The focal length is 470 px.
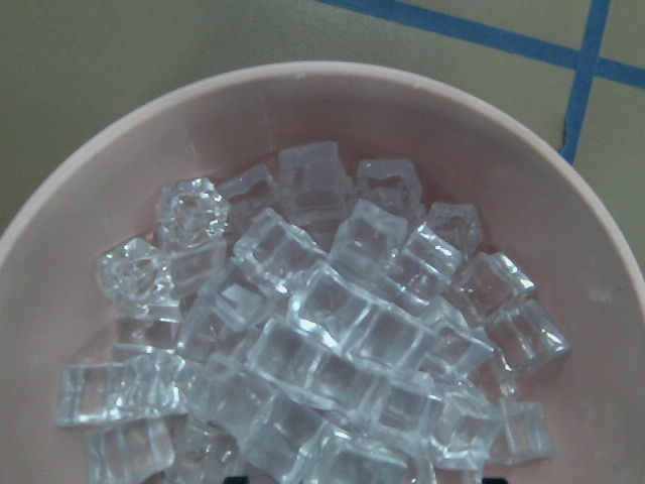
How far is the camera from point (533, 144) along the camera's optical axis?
0.133 meters

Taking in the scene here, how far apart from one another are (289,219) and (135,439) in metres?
0.097

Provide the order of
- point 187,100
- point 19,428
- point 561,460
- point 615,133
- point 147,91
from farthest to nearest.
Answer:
point 615,133 → point 147,91 → point 561,460 → point 19,428 → point 187,100

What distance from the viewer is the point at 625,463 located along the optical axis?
0.147 meters

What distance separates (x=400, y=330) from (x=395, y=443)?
0.130 ft

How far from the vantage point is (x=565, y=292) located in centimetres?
16.4

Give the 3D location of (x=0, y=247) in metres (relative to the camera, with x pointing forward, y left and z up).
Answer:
(0.118, 0.082, -0.002)

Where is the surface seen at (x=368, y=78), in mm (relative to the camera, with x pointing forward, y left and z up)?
(127, -12, 44)

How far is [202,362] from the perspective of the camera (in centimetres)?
16.7

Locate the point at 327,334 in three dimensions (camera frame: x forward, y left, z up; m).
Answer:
(0.166, -0.001, -0.033)

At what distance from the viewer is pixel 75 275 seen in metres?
0.153

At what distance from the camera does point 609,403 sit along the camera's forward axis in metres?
0.154

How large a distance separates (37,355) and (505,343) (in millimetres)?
163

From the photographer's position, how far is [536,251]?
0.166 meters

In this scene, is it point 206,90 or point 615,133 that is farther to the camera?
point 615,133

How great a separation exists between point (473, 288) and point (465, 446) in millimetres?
58

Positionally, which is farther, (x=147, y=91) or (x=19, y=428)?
(x=147, y=91)

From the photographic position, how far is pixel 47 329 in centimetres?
14.8

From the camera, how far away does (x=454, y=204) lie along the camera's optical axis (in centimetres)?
17.9

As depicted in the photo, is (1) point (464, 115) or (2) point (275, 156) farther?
(2) point (275, 156)

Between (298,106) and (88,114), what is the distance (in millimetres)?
122

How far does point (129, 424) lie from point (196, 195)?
85mm

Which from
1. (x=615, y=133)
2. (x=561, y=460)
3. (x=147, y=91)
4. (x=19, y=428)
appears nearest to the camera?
(x=19, y=428)
